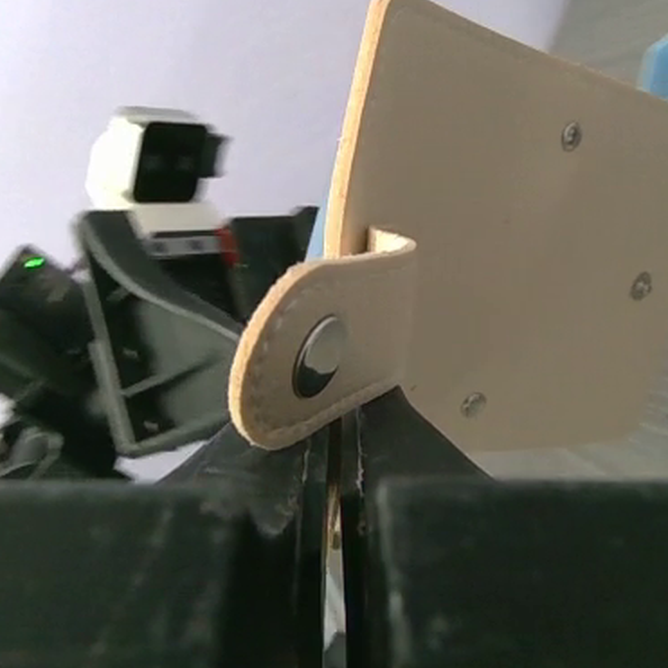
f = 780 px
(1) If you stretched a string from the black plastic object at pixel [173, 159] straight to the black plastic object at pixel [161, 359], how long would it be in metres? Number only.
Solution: 0.116
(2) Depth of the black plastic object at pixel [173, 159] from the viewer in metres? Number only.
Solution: 0.378
